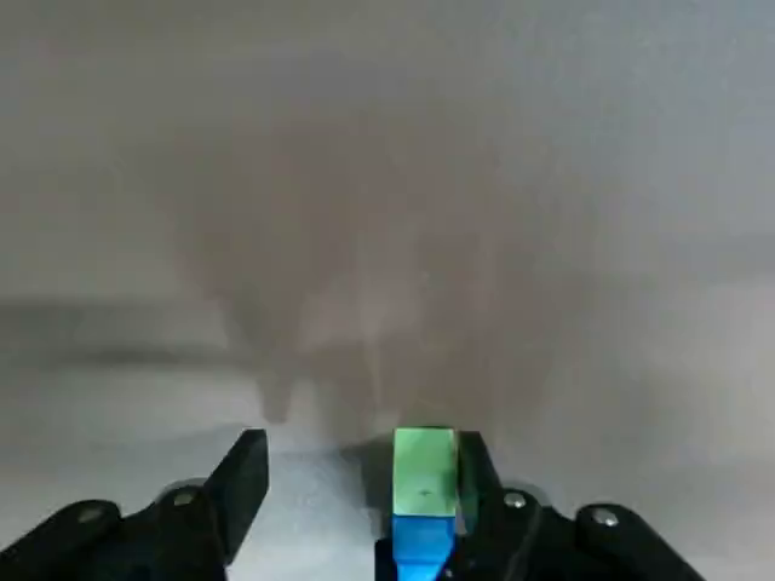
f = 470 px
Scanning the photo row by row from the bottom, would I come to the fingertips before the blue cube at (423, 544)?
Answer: no
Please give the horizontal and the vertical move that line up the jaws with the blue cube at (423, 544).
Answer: right 0.8 inches and down 1.0 inches
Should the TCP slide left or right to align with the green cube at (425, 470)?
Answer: right
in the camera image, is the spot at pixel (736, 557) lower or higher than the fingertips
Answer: lower
